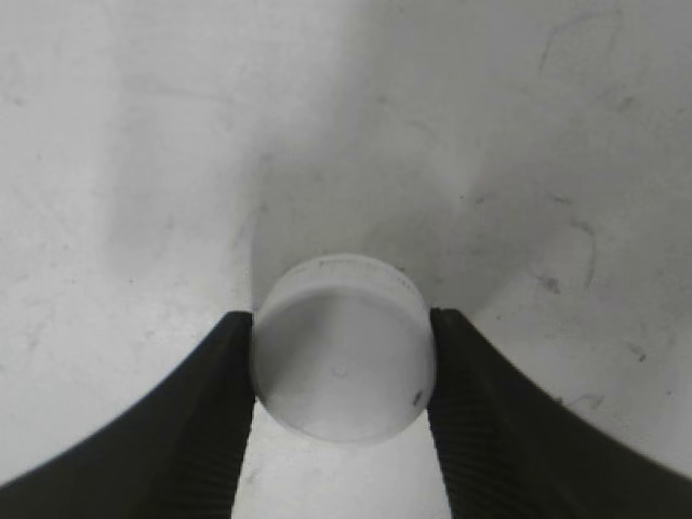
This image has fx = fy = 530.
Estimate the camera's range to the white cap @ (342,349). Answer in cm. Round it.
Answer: 11
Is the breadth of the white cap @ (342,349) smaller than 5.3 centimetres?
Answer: yep
